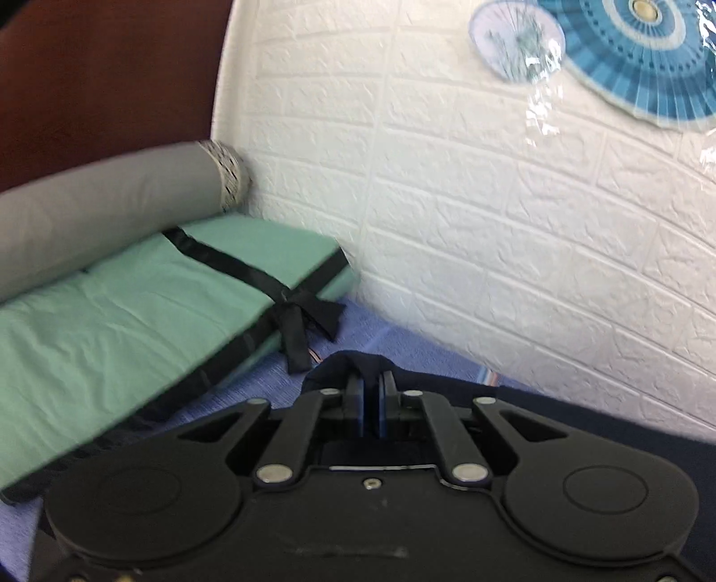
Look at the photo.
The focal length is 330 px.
true distance the spot at (x=226, y=172) to the green mat at (x=112, y=322) - 14in
distance from camera to the spot at (x=540, y=434) - 3in
distance between the spot at (x=209, y=248) and the spot at (x=97, y=331) - 8in
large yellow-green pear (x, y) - not in the image
